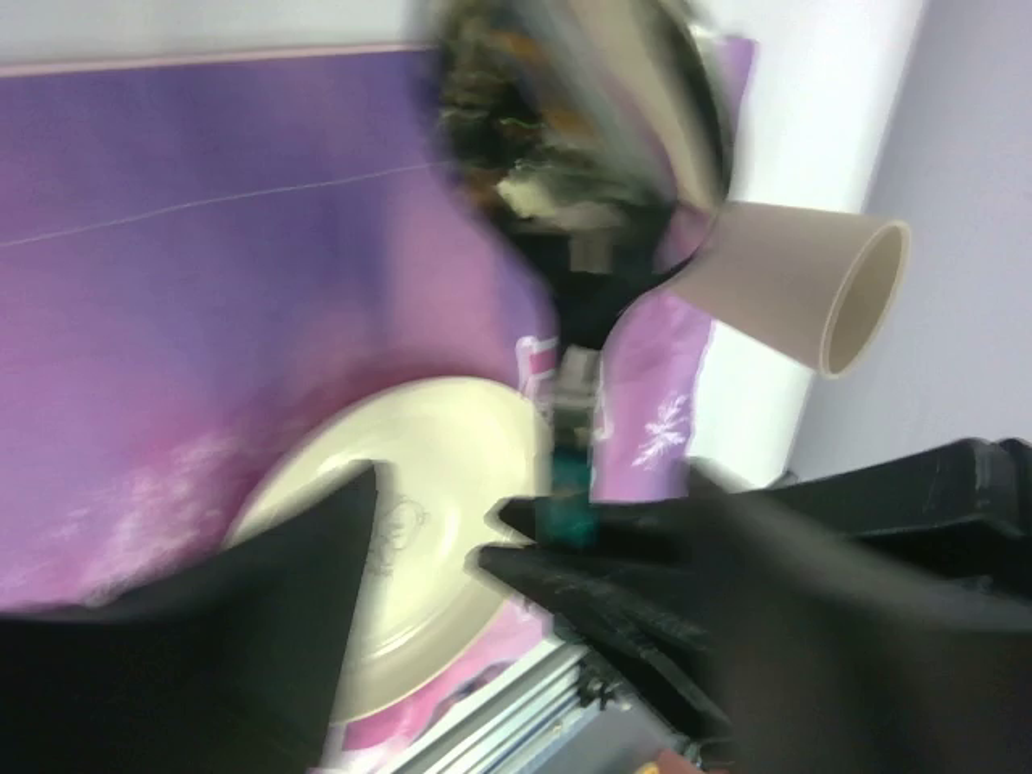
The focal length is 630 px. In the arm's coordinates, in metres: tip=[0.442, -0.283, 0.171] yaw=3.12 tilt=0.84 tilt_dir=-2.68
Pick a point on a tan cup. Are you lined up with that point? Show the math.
Tan cup: pixel (803, 281)
Going straight down, the gripper lands at: (272, 310)
Gap right in the image ≈ 0.221 m
Gap up in the image ≈ -0.019 m, after correcting for the viewing angle (in raw pixels, the point is above the landing spot)
Image right, in the arm's axes = (cos(yaw), sin(yaw)) = (cos(3.12), sin(3.12)) = (-1.000, 0.022)
Image up, in the arm's axes = (-sin(yaw), cos(yaw)) = (-0.022, -1.000)
Move = gap right × image right + gap up × image up = 0.221 × (-1.000, 0.022) + (-0.019) × (-0.022, -1.000) = (-0.221, 0.024) m
New position = tip + move = (0.442, -0.283) + (-0.221, 0.024) = (0.221, -0.259) m
Length of the move = √((-0.221)² + 0.024²) = 0.222 m
Lined up (within 0.02 m)? 0.222 ≥ 0.02, so no
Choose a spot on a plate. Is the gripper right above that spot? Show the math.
Plate: pixel (460, 444)
Going straight down, the gripper lands at: (272, 310)
Gap right in the image ≈ 0.081 m
Gap up in the image ≈ -0.099 m
Image right, in the arm's axes = (cos(yaw), sin(yaw)) = (cos(3.12), sin(3.12)) = (-1.000, 0.022)
Image up, in the arm's axes = (-sin(yaw), cos(yaw)) = (-0.022, -1.000)
Move = gap right × image right + gap up × image up = 0.081 × (-1.000, 0.022) + (-0.099) × (-0.022, -1.000) = (-0.079, 0.101) m
New position = tip + move = (0.442, -0.283) + (-0.079, 0.101) = (0.363, -0.182) m
Length of the move = √((-0.079)² + 0.101²) = 0.128 m
Lined up (within 0.02 m)? 0.128 ≥ 0.02, so no
